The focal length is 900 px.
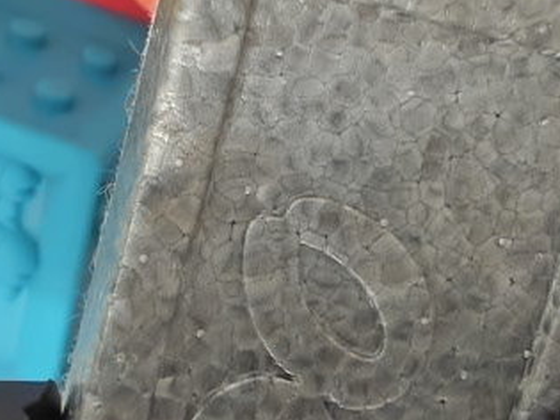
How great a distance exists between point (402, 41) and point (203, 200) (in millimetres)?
28

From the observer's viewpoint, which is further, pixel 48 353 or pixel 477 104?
pixel 48 353

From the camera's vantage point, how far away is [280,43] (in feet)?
0.315

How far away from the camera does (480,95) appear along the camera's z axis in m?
0.101

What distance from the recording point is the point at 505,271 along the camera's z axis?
0.107 meters

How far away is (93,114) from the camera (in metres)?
0.148

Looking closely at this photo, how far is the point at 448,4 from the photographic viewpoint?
9.7 cm

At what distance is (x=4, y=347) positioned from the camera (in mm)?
155

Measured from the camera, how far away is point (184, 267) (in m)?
0.101

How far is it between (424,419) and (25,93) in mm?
81

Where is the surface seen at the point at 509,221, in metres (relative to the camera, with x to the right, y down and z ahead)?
(0.027, 0.001, 0.105)

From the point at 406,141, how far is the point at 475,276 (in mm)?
19

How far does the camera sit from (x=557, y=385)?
112mm

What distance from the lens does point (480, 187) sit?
4.09 inches

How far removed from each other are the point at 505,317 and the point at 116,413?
47 millimetres

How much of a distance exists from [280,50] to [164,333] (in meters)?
0.034

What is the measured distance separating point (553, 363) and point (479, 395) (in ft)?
0.033

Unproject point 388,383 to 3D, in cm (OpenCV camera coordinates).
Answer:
(1.3, 2.1, 10.9)

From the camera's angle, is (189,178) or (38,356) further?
(38,356)

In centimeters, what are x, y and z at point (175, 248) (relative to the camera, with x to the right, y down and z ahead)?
(-1.2, 0.4, 10.0)

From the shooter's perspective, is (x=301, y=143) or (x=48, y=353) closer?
(x=301, y=143)
